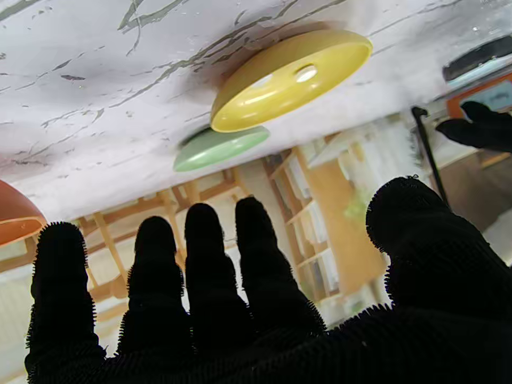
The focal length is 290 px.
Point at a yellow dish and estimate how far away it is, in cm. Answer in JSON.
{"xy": [310, 76], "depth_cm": 19.6}
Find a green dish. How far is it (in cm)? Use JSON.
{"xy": [210, 147], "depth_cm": 24.2}
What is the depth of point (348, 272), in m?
0.772
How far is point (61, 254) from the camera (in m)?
0.103
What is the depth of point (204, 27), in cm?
11.4
